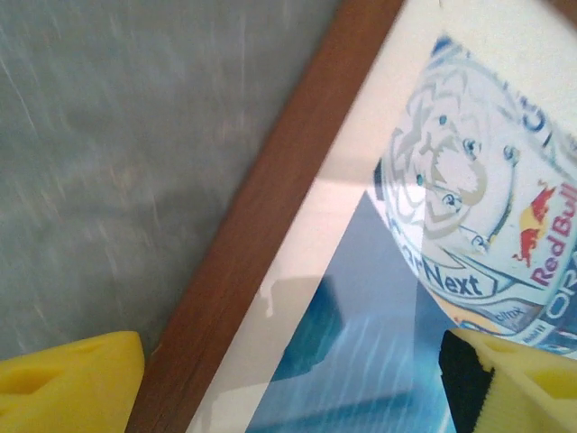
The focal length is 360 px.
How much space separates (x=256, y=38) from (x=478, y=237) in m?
0.131

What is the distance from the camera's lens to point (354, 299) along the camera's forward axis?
148 mm

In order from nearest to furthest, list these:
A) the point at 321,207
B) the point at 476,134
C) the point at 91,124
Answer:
the point at 91,124 → the point at 321,207 → the point at 476,134

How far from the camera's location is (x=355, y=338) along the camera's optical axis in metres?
0.147

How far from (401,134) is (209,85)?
0.083 metres

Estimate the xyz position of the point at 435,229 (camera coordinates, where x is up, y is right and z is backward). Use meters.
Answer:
(-0.005, 0.068, -0.158)

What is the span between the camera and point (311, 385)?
5.60 inches

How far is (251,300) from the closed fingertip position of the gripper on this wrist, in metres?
0.043

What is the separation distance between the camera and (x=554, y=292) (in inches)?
6.87

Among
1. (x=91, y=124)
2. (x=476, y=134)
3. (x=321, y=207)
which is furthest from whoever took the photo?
(x=476, y=134)

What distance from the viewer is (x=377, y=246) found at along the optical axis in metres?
0.151

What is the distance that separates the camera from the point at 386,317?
15.1cm

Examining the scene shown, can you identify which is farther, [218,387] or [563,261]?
[563,261]

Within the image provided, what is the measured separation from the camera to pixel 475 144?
0.164 metres

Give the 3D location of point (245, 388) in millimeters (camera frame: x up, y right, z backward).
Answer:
(-65, -15, -135)

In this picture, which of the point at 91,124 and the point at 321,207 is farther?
the point at 321,207

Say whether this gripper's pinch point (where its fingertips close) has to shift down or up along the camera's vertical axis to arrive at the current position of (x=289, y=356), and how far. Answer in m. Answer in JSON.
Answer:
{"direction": "down", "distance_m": 0.020}

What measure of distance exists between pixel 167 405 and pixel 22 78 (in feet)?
0.395

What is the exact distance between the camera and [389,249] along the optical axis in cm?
15.2

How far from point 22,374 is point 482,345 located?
0.099 meters

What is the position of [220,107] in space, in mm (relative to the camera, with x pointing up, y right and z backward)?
(41, -24, -133)

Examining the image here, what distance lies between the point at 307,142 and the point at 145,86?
0.207 ft

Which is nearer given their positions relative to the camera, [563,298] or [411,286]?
[411,286]

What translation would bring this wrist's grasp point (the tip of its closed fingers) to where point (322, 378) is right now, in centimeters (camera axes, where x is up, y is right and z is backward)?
(-3.1, 1.4, -5.0)

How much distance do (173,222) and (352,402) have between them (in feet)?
0.340

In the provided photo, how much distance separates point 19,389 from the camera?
73 mm

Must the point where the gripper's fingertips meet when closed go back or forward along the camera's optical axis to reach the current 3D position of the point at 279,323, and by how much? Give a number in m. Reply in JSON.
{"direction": "forward", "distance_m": 0.045}
